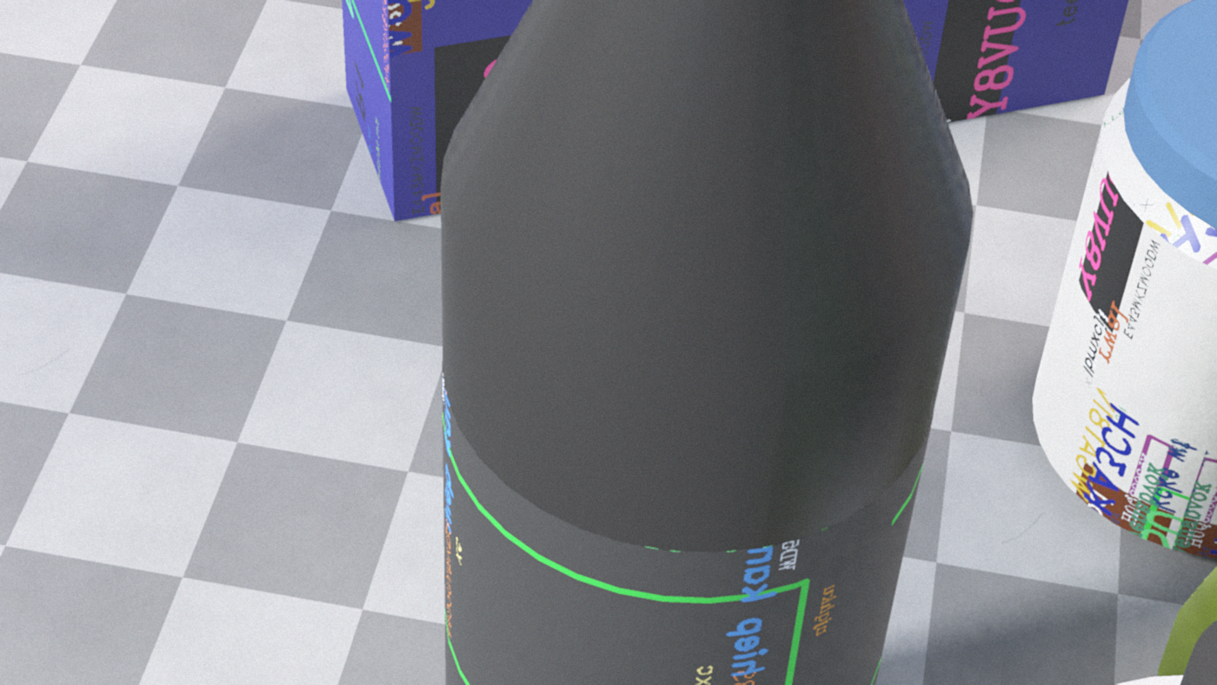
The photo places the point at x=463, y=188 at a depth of 31.8 cm.
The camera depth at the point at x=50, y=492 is 52.5 cm.
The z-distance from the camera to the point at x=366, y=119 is 60.4 cm.
